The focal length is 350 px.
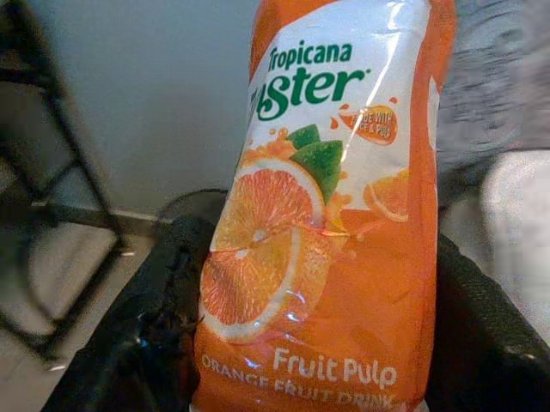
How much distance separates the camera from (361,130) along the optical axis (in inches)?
2.73

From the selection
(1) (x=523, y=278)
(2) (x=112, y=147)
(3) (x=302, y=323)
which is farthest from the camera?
(2) (x=112, y=147)

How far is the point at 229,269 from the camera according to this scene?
68 millimetres

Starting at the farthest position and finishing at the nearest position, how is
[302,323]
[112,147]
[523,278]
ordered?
[112,147] > [523,278] > [302,323]

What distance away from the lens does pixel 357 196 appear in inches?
2.60

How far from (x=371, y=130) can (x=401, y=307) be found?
0.034 meters

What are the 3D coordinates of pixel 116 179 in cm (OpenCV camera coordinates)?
(-41.2, -6.2, 90.9)

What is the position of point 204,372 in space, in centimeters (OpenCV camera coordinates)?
(-1.3, 3.1, 6.3)

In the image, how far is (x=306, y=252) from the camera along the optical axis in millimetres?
63

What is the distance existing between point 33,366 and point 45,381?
0.160 feet

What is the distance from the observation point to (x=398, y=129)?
0.230ft

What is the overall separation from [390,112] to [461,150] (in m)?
0.388

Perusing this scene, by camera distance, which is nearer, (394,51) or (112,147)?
(394,51)

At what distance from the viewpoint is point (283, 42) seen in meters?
0.080

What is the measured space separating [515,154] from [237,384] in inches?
17.24

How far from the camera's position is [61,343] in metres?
0.843

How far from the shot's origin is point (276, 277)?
0.063m

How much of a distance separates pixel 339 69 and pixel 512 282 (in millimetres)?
358

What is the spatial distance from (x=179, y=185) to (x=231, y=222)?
839 millimetres

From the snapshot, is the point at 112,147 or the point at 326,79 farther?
the point at 112,147

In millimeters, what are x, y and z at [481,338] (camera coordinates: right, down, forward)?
(35, 23, 59)

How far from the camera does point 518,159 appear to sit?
38.5 centimetres
